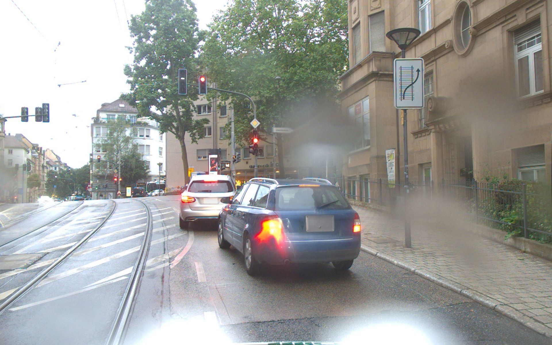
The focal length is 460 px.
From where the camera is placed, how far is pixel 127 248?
968cm

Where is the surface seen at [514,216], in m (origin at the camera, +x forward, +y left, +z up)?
(9.26, -4.66, -0.88)

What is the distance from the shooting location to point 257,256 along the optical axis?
6958mm

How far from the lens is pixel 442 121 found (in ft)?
49.5

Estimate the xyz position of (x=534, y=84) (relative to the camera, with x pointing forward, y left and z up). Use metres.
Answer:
(12.38, -6.76, 2.17)

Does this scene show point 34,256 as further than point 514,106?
No

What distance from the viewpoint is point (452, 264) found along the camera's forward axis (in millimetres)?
7711

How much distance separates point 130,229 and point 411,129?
37.3 ft

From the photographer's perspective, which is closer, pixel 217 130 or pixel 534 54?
pixel 534 54

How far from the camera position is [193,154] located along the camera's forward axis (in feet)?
215

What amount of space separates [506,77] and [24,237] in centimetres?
1369

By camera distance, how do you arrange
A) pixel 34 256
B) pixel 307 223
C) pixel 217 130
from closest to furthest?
pixel 307 223, pixel 34 256, pixel 217 130

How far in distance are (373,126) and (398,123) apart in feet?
3.37

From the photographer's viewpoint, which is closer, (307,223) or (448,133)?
(307,223)

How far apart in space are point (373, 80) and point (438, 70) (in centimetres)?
343

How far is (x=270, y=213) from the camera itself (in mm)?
6714

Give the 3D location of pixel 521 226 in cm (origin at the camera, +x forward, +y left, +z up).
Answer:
(916, -477, -108)

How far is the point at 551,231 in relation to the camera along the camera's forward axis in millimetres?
8212

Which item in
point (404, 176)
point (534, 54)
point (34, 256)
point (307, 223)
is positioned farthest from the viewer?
point (404, 176)

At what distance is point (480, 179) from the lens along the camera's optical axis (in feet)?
43.8

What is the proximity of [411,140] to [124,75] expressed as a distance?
45.7 metres

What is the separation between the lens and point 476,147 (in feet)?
44.1

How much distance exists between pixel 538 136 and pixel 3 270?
40.1 feet
